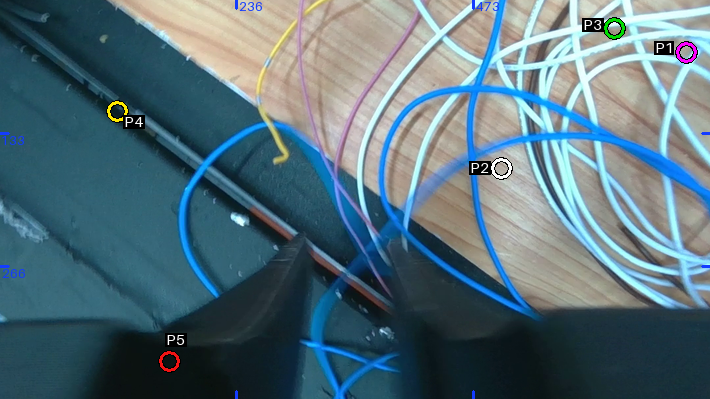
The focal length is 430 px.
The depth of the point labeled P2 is 5.6 in.
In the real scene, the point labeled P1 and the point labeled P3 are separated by 0.8 in, point to point.
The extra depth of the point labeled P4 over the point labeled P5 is 5.2 in.
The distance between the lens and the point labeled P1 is 4.8 in.
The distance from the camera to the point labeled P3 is 4.9 in.
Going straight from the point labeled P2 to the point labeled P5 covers 4.8 in.
